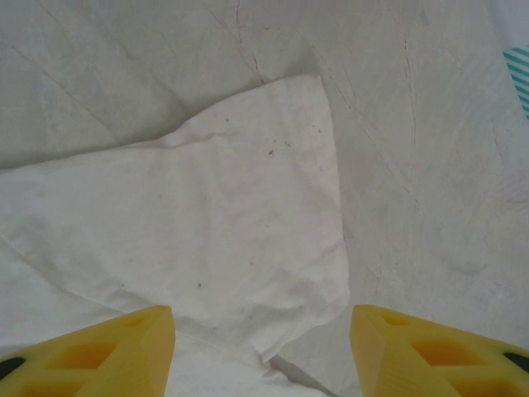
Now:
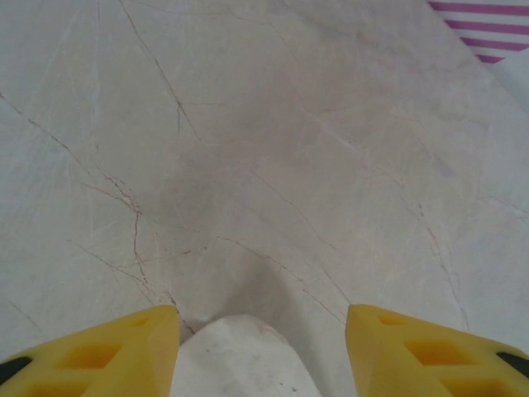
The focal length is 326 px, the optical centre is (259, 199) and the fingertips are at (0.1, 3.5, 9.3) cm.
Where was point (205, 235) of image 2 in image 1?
[279, 19]
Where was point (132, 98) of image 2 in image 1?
out of view
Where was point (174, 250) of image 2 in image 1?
[260, 24]
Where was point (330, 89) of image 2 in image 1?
out of view
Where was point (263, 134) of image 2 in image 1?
out of view
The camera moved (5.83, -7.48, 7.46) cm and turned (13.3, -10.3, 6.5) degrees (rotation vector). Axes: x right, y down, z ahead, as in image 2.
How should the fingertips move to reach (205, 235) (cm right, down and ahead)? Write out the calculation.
Same point in image 1: (279, 19)
Lens distortion: small
With the camera's turn undone = (279, 19) rotated by (-13.3, 10.3, -6.5) degrees = (319, 101)
Parallax in y = 101 - 235 = -134 px
Pixels from centre = 101 - 199 = -98 px
Depth = (focal length · move down - pixels from centre · move ahead) / parallax = (326 · (-7.48) - (-98) · 7.46) / (-134) = (-2438.48 - (-731.08)) / (-134) = -1707.4 / (-134) = 12.7 cm
Right of the camera = (x - centre x) · depth / focal length = (205 - 259) · 12.7 / 326 = -2.1 cm
Down from the camera = (y - centre y) · depth / focal length = (235 - 199) · 12.7 / 326 = 1.4 cm
From the fingertips = (right, down, depth) - fingertips = (-2.1, 1.4, 12.7) - (0.1, 3.5, 9.3) = (-2.2, -2.1, 3.4) cm
Between the fingers? no
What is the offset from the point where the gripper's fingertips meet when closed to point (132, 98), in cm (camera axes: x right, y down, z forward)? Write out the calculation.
Same point in image 1: out of view, so can't triangulate
Estimated depth ≈ 12.1 cm
Right of the camera = (x - centre x) · depth / focal length = (132 - 259) · 12.1 / 326 = -4.7 cm
Down from the camera = (y - centre y) · depth / focal length = (98 - 199) · 12.1 / 326 = -3.7 cm
From the fingertips = (right, down, depth) - fingertips = (-4.7, -3.7, 12.1) - (0.1, 3.5, 9.3) = (-4.8, -7.2, 2.8) cm
Between the fingers? no
